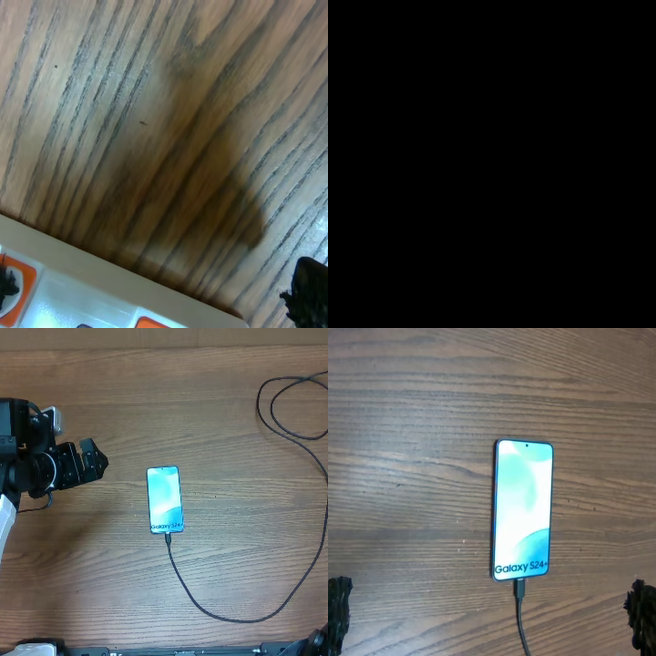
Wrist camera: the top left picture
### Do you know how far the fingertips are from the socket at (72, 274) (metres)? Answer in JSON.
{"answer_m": 0.029}

